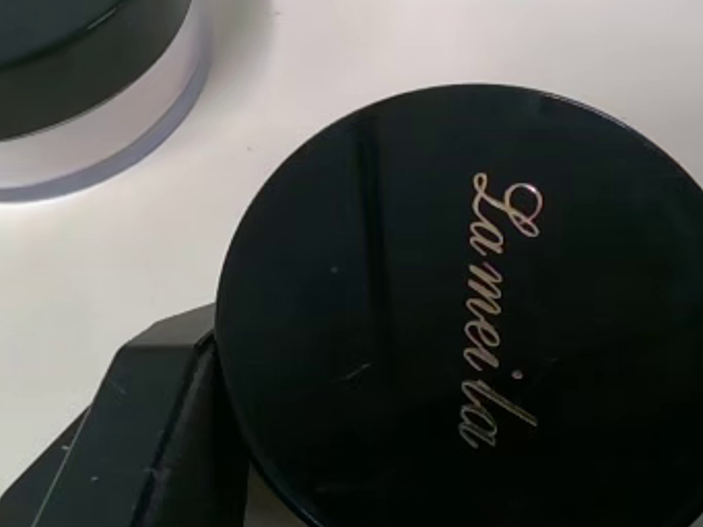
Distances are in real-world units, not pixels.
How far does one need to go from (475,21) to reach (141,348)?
0.266ft

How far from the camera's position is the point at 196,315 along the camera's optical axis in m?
0.089

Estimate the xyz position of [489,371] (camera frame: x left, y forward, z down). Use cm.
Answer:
(-1.3, 7.4, 1.0)

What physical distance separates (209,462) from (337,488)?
1.3 cm

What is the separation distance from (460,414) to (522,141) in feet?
0.097

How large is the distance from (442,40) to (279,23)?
0.026 meters

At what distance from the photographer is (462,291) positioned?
0.077 m

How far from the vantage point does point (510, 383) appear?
0.241 ft

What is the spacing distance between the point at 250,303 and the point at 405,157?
0.071ft

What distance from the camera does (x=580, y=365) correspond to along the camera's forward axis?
7.4 cm

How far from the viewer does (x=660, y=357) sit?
7.4 centimetres

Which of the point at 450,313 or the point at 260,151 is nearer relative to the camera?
the point at 450,313

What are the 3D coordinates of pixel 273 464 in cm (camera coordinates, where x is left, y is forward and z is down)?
(0.7, 7.2, 1.7)

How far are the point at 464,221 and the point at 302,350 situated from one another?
0.021 metres

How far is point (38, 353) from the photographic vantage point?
0.345 feet

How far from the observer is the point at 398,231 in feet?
0.263

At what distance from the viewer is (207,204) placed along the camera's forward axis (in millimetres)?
115

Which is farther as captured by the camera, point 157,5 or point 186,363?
point 157,5

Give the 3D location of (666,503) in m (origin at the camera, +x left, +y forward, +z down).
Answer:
(-0.027, 0.069, 0.021)

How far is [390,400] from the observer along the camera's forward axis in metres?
0.073

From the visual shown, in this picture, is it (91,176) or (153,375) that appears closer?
(153,375)
